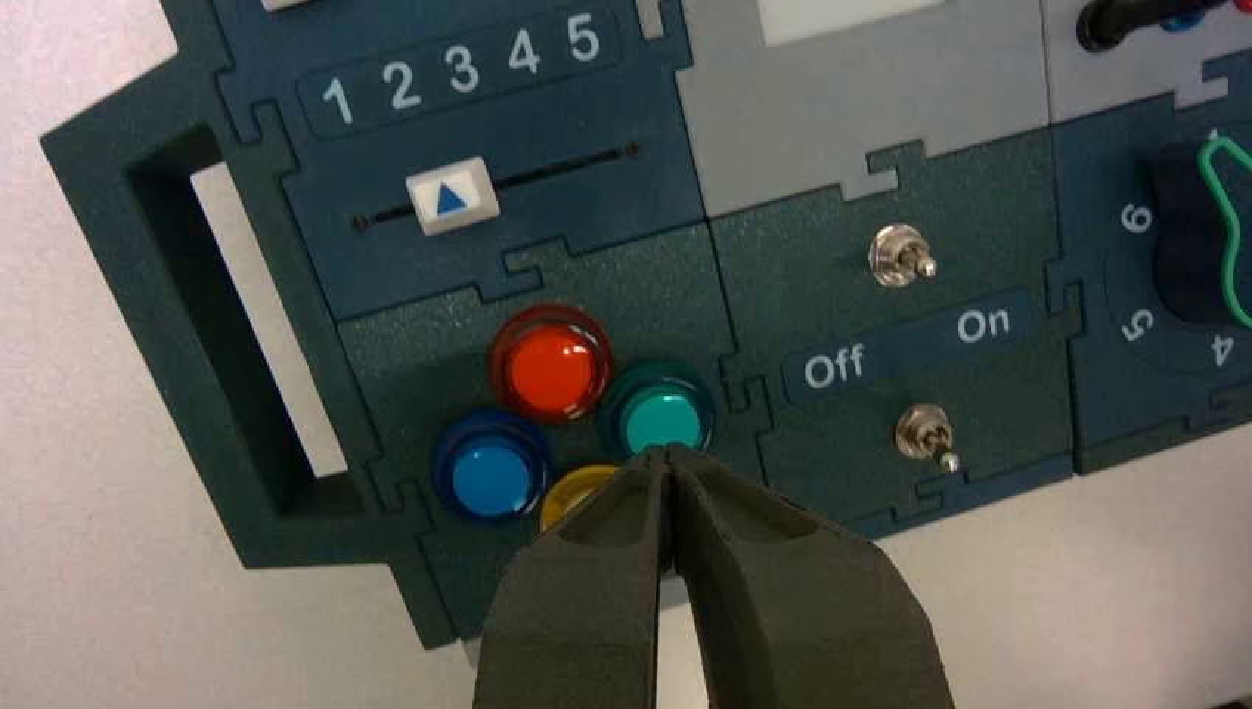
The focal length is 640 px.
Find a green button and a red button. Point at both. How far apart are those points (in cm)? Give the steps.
Green button: at (662, 418), depth: about 17.0 cm
Red button: at (551, 368), depth: about 16.2 cm
Offset in the image plane: about 3.1 cm
Depth offset = 17.0 - 16.2 = 0.8 cm
Distance = sqrt(offset in the image plane^2 + depth offset^2) = sqrt(3.1^2 + 0.8^2) = 3.2 cm
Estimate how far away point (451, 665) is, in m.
0.287
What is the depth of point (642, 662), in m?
0.069
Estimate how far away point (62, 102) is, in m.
0.217
